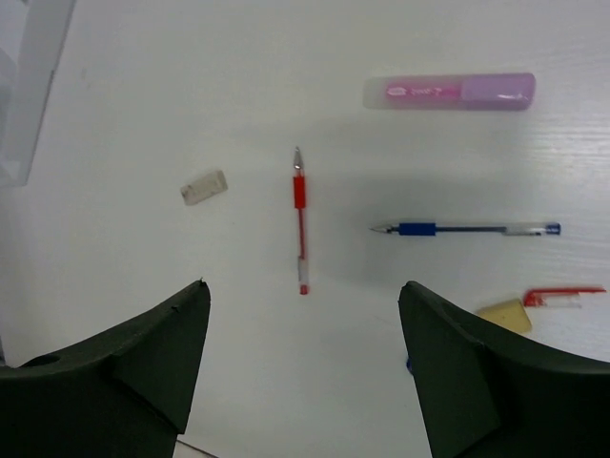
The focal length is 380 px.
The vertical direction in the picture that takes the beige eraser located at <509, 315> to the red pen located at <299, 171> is up.
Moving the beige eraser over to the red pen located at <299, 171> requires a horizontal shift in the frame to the left.
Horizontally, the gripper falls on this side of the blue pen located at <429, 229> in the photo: left
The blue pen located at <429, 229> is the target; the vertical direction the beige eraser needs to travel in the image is up.
